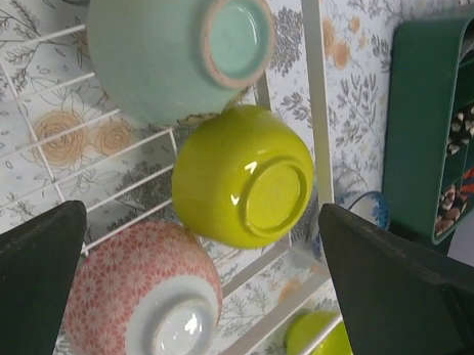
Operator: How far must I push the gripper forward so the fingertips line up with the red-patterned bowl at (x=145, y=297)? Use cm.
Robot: That'd be 1.1 centimetres.
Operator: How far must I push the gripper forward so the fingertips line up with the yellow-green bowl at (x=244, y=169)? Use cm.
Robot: That'd be 8.2 centimetres.
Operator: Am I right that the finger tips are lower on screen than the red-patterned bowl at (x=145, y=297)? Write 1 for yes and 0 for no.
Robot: 0.
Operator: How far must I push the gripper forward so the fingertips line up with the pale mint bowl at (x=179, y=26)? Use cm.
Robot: That'd be 9.9 centimetres.
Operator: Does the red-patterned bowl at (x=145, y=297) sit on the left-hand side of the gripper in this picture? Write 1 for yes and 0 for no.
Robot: 1
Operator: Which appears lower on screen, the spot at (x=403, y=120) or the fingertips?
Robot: In the frame, the fingertips appear lower than the spot at (x=403, y=120).
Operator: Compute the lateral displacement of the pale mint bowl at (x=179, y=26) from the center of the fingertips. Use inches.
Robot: Something like 0.5 inches left.
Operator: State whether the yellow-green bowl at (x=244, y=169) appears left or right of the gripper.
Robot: Right for the yellow-green bowl at (x=244, y=169).
